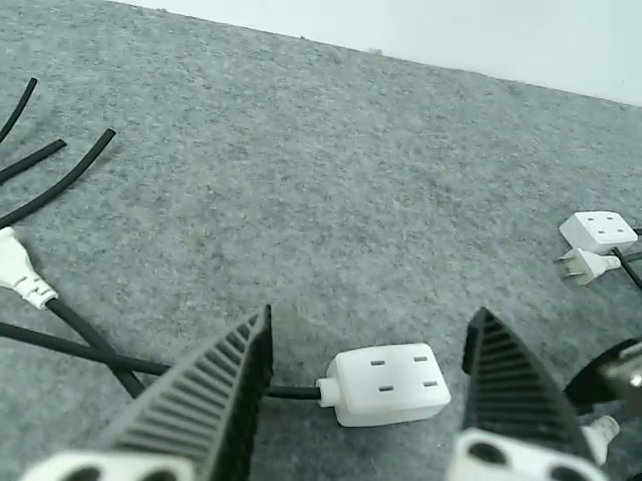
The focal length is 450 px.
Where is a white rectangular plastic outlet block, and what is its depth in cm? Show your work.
Position in the image: (386, 383)
Opposite edges: (321, 393), (442, 377)
Size in pixels = √((442 − 321)² + (393 − 377)²) = 122 px
Physical size ≈ 5.4 cm
Depth = focal length × physical size / size in pixels = 450 × 5.4 / 122 = 19.9 cm
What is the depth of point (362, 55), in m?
0.435
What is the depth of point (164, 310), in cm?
20.7
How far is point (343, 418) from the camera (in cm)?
18.8
